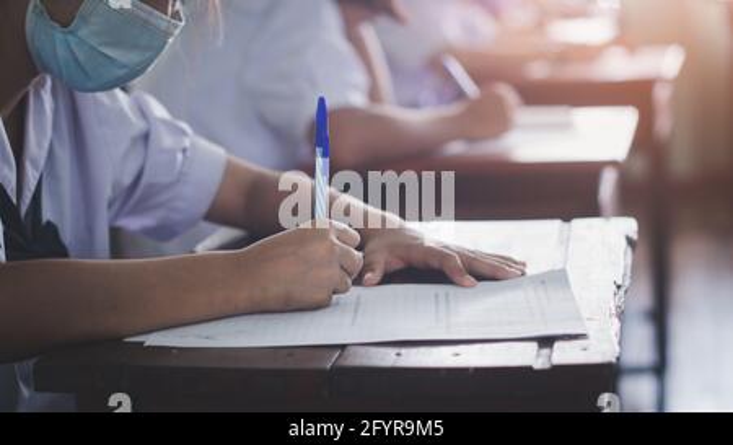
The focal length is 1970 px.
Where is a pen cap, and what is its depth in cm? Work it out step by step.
Position in the image: (323, 127)
Edge pixels: (321, 96), (323, 155)
Apparent span = sqrt((323 - 321)^2 + (155 - 96)^2) = 59 px
Real span: about 4.8 cm
Depth = focal length * real span / apparent span = 1970 * 4.8 / 59 = 160.3 cm
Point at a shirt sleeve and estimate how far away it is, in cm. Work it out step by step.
Position in the image: (153, 165)
Edge pixels: (109, 93), (191, 225)
Apparent span = sqrt((191 - 109)^2 + (225 - 93)^2) = 155 px
Real span: about 15.1 cm
Depth = focal length * real span / apparent span = 1970 * 15.1 / 155 = 191.9 cm
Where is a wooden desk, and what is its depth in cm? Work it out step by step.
Position in the image: (391, 361)
Edge pixels: (44, 390), (621, 307)
Apparent span = sqrt((621 - 44)^2 + (390 - 307)^2) = 583 px
Real span: about 43.3 cm
Depth = focal length * real span / apparent span = 1970 * 43.3 / 583 = 146.3 cm
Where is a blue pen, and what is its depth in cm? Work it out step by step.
Position in the image: (323, 160)
Edge pixels: (321, 96), (323, 219)
Apparent span = sqrt((323 - 321)^2 + (219 - 96)^2) = 123 px
Real span: about 10.0 cm
Depth = focal length * real span / apparent span = 1970 * 10.0 / 123 = 160.2 cm
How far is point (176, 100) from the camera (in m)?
2.481
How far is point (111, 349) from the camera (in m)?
1.506
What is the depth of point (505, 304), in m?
1.590
